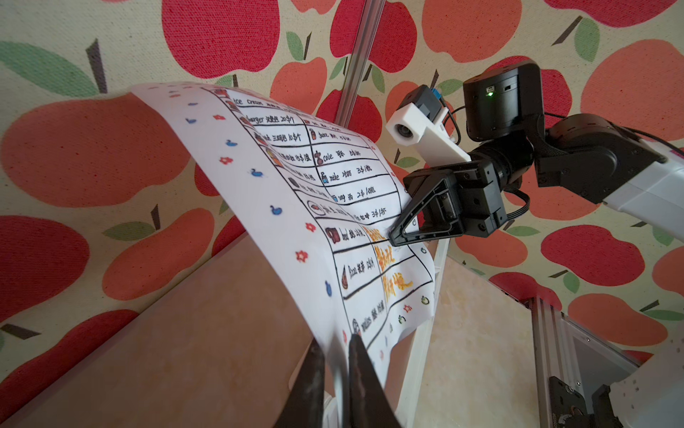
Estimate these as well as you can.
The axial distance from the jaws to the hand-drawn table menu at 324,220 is 5.5 cm.
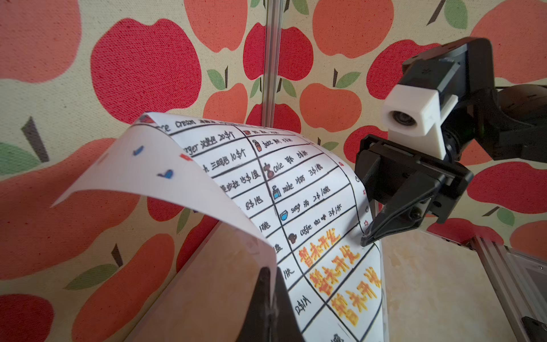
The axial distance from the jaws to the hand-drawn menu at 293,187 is 6.9 cm.
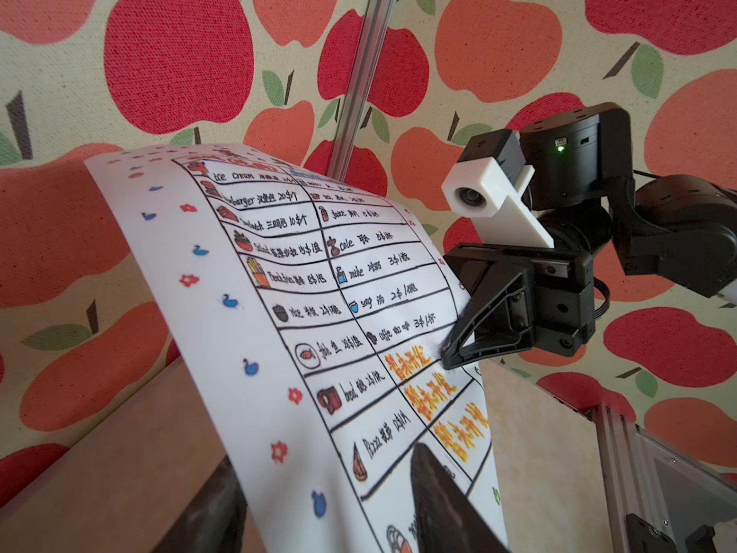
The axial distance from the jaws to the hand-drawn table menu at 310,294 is 6.7 cm.
